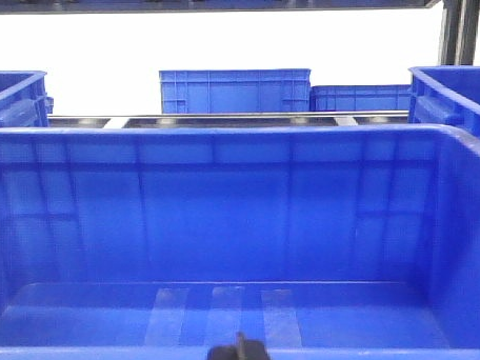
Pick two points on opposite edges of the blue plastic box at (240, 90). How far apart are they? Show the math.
Actual size ≈ 36.9 cm
Edge pixels: (161, 92), (309, 90)
Apparent size = √((309 - 161)² + (92 - 90)²) = 148 px
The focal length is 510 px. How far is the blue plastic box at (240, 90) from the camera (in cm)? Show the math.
Depth = focal length · actual size / apparent size = 510 · 36.9 / 148 = 127.2 cm
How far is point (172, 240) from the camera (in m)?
0.489
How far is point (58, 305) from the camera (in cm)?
48.1
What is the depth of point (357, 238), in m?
0.480
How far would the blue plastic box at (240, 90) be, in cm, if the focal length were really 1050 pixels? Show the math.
Depth = focal length · actual size / apparent size = 1050 · 36.9 / 148 = 261.8 cm
